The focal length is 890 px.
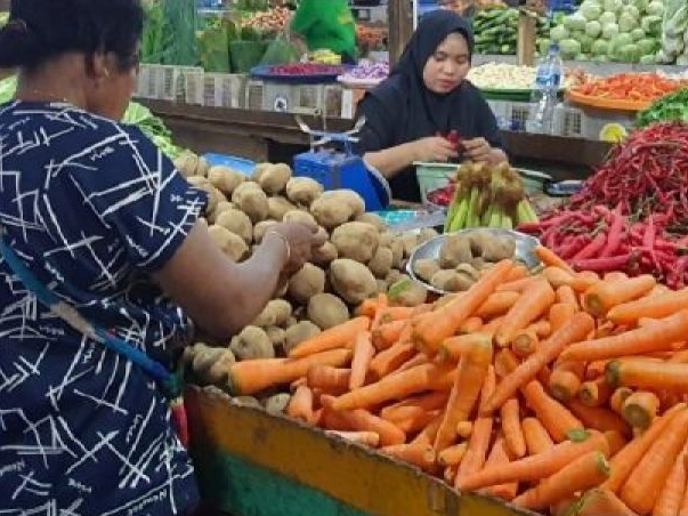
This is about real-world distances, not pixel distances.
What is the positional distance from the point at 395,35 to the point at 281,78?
100cm

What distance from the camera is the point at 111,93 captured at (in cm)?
194

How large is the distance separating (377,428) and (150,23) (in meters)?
6.98

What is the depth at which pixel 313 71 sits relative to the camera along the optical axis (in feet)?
23.3

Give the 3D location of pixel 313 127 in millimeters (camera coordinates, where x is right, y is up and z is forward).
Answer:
(-209, 894, 6059)

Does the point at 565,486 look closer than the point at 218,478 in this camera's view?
Yes

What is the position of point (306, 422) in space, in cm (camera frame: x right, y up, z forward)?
(-9, -38, 214)

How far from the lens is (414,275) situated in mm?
2696

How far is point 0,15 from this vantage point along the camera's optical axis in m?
12.6

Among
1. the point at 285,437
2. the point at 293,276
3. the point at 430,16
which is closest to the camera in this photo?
the point at 285,437

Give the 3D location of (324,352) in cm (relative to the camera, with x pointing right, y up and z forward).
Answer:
(-5, -24, 236)

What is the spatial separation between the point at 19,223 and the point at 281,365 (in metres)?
0.81

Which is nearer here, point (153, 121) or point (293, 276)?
point (293, 276)

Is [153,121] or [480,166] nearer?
[480,166]

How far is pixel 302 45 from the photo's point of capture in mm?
8522

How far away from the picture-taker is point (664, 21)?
7.81 meters

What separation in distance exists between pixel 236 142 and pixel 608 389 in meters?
5.05

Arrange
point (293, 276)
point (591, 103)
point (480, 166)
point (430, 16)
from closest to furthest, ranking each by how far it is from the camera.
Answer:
point (293, 276), point (480, 166), point (430, 16), point (591, 103)

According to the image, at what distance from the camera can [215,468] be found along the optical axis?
237 centimetres

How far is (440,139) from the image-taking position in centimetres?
399

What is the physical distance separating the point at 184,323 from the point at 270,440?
357 millimetres

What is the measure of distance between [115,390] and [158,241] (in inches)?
15.4

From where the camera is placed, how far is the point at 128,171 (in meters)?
1.74
